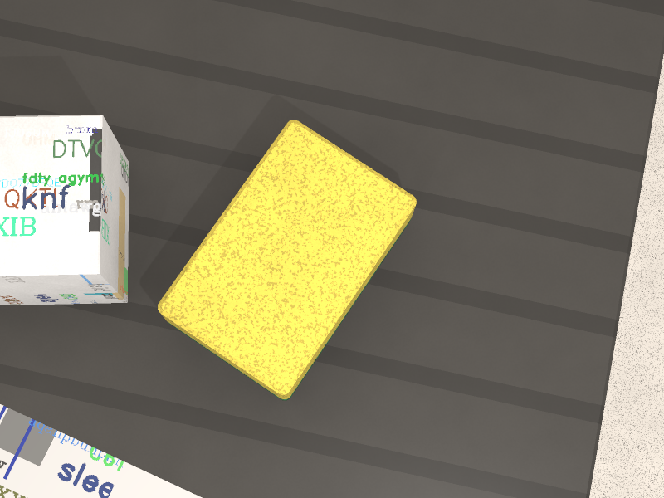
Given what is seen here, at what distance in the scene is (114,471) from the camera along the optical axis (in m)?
0.52

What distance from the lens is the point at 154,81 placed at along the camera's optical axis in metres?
0.56

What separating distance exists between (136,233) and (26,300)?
59mm

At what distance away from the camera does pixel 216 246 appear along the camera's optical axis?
20.00 inches

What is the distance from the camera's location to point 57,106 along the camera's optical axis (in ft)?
1.82

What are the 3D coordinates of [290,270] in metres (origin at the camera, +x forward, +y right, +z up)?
(0.506, -0.018, -0.009)

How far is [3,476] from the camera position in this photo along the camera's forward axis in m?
0.52

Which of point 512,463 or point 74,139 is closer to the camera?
point 74,139

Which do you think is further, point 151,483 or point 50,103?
point 50,103

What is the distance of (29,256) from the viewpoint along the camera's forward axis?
0.47 metres

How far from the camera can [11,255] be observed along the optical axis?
46.7 centimetres

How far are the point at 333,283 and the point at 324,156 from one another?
0.06 metres

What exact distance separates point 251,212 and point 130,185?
0.235 feet

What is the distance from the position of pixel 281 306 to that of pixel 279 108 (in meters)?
0.11

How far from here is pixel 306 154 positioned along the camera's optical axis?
517mm

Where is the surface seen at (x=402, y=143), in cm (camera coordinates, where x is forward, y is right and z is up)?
(55.5, 3.4, 5.0)

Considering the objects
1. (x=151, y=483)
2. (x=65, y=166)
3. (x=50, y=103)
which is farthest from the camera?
(x=50, y=103)
